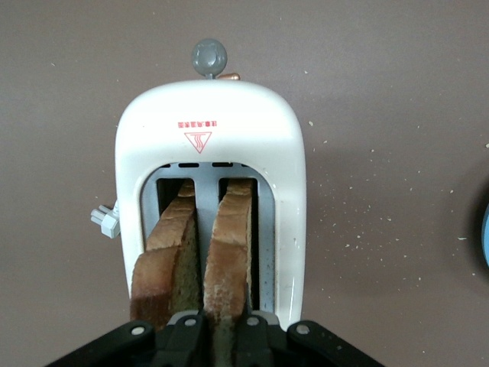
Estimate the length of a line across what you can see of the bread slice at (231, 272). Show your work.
Real span ≈ 2.1 cm
Endpoints: (206, 269), (249, 275)
Apparent span = √((249 - 206)² + (275 - 269)²) = 43 px
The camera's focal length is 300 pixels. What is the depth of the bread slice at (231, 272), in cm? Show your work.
Distance from the camera = focal length × real span / apparent span = 300 × 2.1 / 43 = 14.7 cm
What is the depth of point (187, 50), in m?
0.32
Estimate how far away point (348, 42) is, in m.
0.31
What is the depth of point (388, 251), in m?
0.36
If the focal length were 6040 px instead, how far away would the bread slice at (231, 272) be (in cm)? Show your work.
Distance from the camera = focal length × real span / apparent span = 6040 × 2.1 / 43 = 295.0 cm
